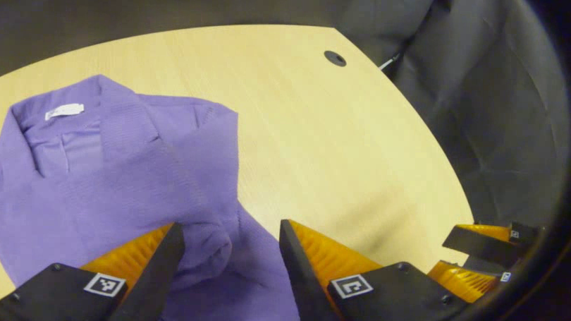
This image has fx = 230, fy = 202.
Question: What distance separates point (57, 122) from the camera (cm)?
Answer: 15.8 centimeters

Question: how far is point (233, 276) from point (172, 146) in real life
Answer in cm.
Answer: 15.2 centimeters

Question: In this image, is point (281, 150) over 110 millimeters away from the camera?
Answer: yes

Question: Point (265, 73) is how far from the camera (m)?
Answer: 0.316 meters

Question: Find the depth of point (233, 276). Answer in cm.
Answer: 17.5 centimeters

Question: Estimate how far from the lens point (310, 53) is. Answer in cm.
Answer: 38.4 centimeters

